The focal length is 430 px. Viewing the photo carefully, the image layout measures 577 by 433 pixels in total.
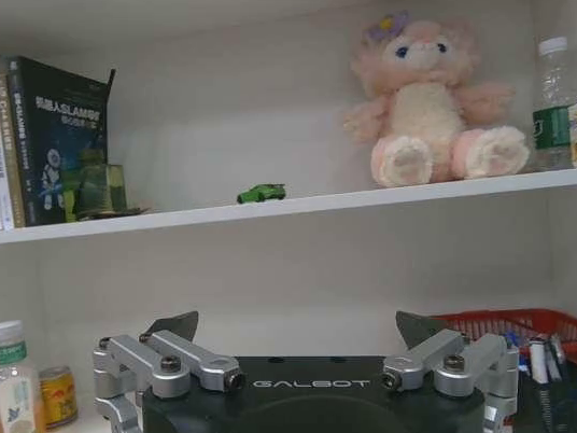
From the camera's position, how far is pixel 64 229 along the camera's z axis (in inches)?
22.34

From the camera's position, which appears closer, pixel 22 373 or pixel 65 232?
pixel 65 232

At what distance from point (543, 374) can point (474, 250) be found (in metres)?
0.254

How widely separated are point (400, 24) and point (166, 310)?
25.35 inches

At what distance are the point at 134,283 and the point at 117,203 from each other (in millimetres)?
199

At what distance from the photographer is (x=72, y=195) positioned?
68.6 centimetres

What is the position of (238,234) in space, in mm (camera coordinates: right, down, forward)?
(-93, 33, 785)

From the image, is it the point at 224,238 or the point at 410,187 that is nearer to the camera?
the point at 410,187

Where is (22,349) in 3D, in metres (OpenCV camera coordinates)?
(-0.405, 0.202, 0.625)

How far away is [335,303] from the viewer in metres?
0.771

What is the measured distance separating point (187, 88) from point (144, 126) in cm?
10.9

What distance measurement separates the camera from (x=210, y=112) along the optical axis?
0.777 meters

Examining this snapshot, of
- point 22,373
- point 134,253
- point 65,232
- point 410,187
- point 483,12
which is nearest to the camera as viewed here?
point 410,187

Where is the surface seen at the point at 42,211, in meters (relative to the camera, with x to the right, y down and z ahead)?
(-0.378, -0.007, 0.637)

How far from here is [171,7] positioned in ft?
2.173

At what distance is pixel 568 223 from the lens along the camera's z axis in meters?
0.662

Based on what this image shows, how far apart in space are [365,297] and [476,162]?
0.330 metres

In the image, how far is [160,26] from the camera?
0.726 m

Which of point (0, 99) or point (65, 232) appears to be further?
point (0, 99)

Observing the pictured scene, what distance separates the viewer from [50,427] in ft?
2.245

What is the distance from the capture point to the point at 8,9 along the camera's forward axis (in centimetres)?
61.5

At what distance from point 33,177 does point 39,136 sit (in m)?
0.067

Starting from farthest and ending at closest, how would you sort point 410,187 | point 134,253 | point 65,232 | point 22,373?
point 134,253, point 22,373, point 65,232, point 410,187
